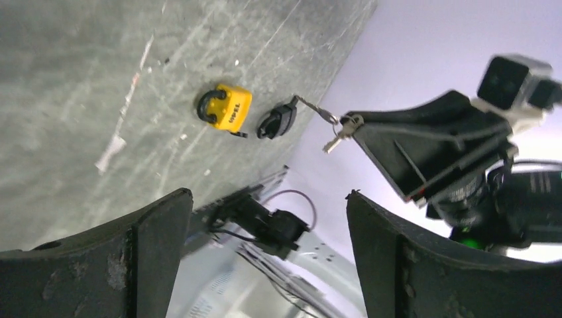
Q1. What is the distance between the camera and the spot at (266, 277)?
[1] 49.8 centimeters
[2] 320.1 centimeters
[3] 172.2 centimeters
[4] 92.6 centimeters
A1. 4

Q2. Not the pixel distance, the real one: how far is the spot at (63, 228) from the spot at (266, 277)?
[1] 78.3 centimeters
[2] 186.1 centimeters
[3] 286.8 centimeters
[4] 120.7 centimeters
A2. 1

Q3. Find the depth of the spot at (480, 25).
[1] 45.8 centimeters
[2] 98.6 centimeters
[3] 67.2 centimeters
A3. 3

